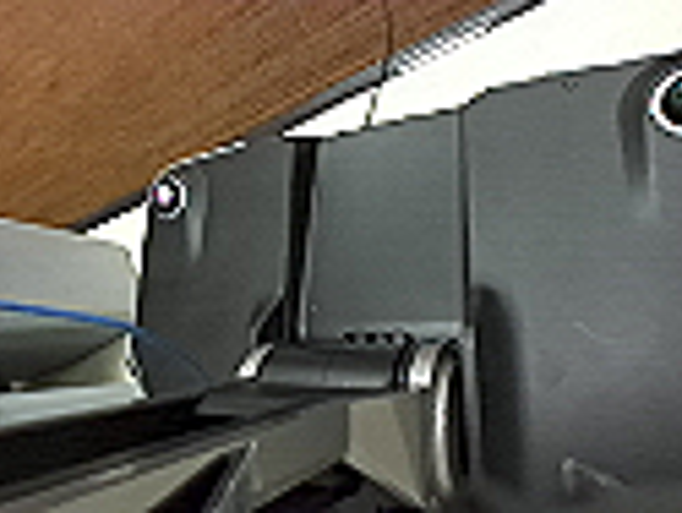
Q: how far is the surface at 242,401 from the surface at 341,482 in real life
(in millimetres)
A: My estimate is 75 millimeters.
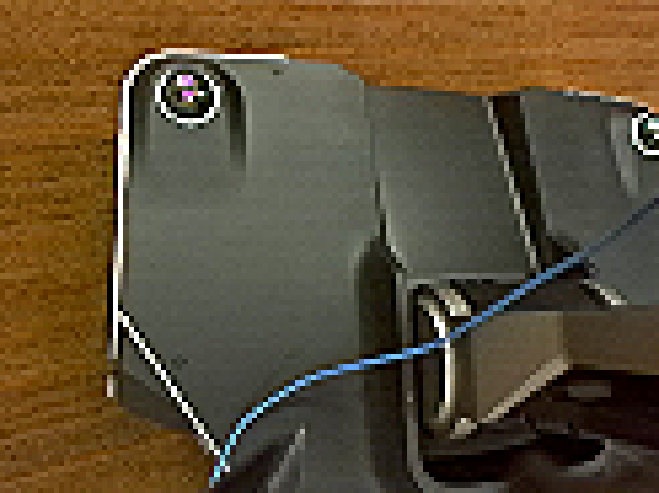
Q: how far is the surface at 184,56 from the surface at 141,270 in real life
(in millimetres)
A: My estimate is 195 millimeters.
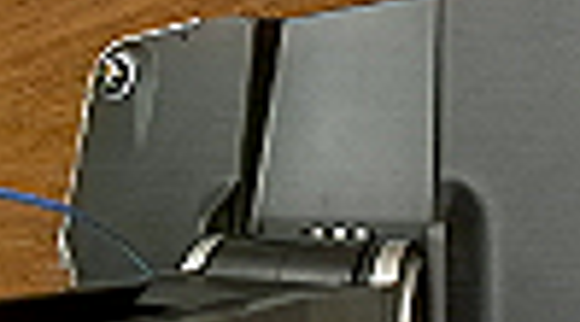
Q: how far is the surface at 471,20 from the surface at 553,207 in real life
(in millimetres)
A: My estimate is 167 millimeters.
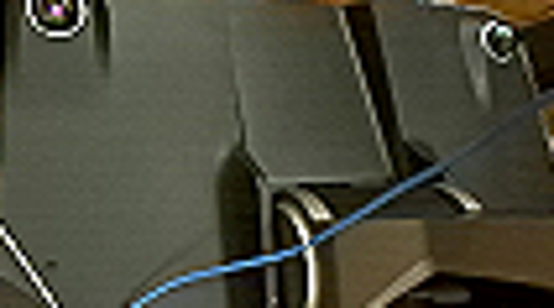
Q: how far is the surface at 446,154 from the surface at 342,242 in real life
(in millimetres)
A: My estimate is 286 millimeters.
